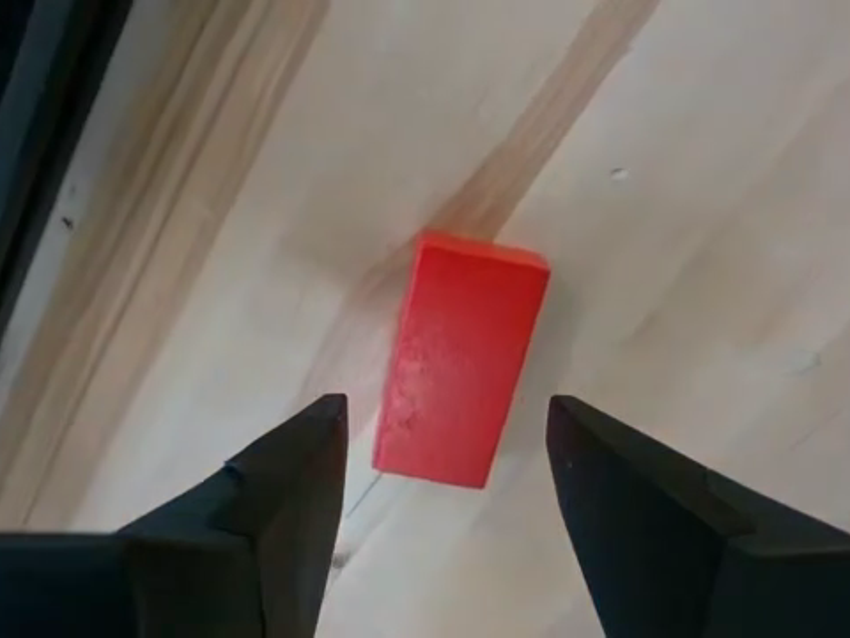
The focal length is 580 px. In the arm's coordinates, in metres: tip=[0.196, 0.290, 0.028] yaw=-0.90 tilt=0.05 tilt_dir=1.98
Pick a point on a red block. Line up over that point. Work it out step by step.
Red block: at (479, 282)
Where the gripper would land: (455, 370)
Error right in the picture ≈ 0.005 m
Error up in the picture ≈ 0.021 m
Picture right, in the arm's axes = (cos(yaw), sin(yaw)) = (cos(-0.90), sin(-0.90)) = (0.622, -0.783)
Picture up, in the arm's axes = (-sin(yaw), cos(yaw)) = (0.783, 0.622)
Move = error right * picture right + error up * picture up = 0.005 * (0.622, -0.783) + 0.021 * (0.783, 0.622) = (0.020, 0.009) m
Target = tip + move = (0.196, 0.290) + (0.020, 0.009) = (0.216, 0.299) m
Length of the move = sqrt(0.020^2 + 0.009^2) = 0.022 m
Lined up before moving (within 0.02 m)? 0.022 >= 0.02, so no
